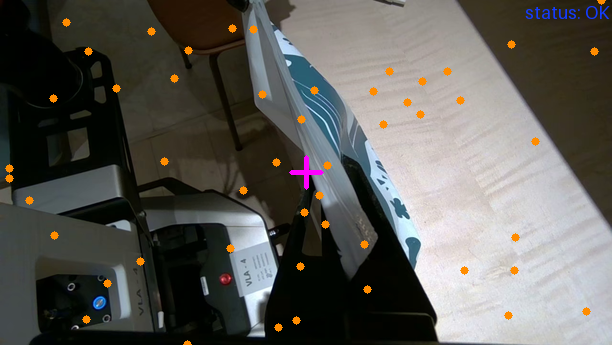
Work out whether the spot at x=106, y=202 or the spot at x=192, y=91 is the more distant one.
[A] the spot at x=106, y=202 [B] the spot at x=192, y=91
B
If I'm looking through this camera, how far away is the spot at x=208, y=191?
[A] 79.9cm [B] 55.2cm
A
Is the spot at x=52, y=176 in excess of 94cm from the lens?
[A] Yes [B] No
B
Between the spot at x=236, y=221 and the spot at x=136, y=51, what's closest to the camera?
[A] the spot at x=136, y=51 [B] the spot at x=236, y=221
B
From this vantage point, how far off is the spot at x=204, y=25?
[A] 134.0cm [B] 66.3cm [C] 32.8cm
B
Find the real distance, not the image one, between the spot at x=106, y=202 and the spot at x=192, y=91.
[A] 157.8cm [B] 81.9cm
B
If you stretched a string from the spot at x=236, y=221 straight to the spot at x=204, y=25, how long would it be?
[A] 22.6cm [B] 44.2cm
B
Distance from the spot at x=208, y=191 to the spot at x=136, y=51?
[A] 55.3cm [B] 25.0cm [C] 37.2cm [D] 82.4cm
D
